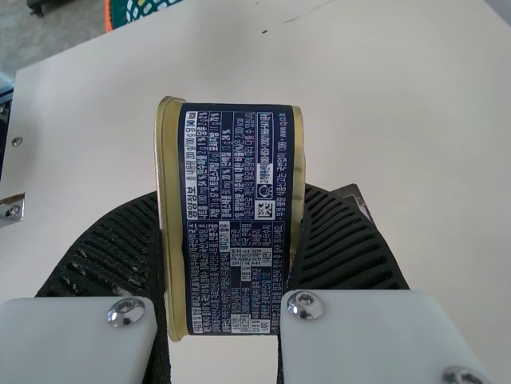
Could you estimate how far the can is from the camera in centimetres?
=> 10.0
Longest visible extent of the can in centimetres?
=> 7.8
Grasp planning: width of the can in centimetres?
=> 4.5
